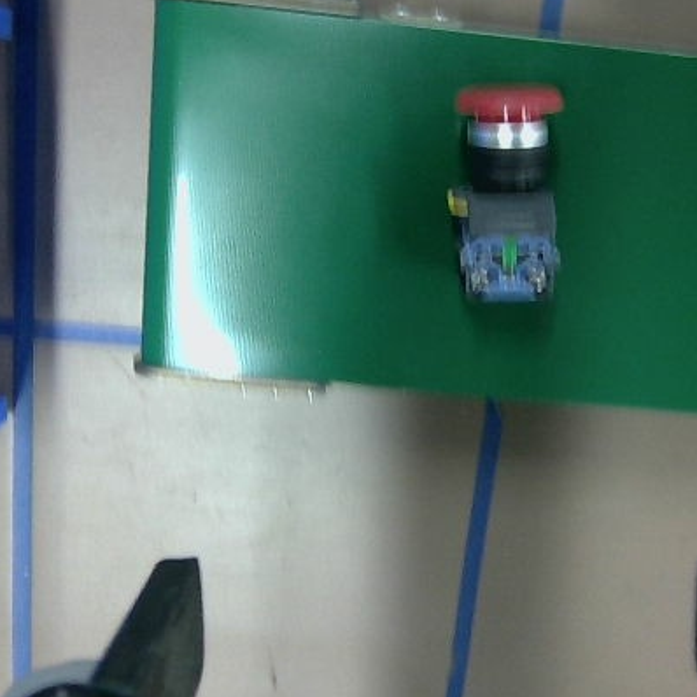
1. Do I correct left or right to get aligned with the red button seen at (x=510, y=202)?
Going by the photo, right.
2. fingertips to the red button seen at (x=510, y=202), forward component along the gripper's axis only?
6.5in forward.
